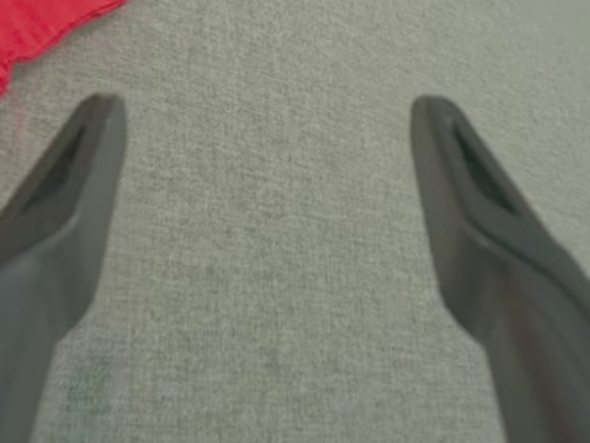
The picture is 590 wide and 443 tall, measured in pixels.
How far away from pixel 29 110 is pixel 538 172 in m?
0.226

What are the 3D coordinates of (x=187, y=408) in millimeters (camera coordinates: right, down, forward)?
(-25, 43, 176)

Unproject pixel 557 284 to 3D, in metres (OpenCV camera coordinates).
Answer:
(0.027, 0.006, 0.078)

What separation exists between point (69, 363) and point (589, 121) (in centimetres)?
30.9

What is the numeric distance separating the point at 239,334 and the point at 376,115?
0.099 metres

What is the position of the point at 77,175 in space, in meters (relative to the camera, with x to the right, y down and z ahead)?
(-0.027, -0.006, 0.089)

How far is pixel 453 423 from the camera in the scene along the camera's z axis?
235mm

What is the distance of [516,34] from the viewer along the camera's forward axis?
1.174ft

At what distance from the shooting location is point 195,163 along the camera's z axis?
192 millimetres

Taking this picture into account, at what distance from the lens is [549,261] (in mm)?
80

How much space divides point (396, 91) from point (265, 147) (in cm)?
7.6

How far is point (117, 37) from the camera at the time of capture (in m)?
0.186

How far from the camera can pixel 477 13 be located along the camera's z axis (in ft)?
1.100

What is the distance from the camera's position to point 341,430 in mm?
206

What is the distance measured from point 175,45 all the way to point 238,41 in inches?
0.98

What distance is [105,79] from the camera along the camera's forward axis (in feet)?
0.588

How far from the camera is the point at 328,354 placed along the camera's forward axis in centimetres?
20.8
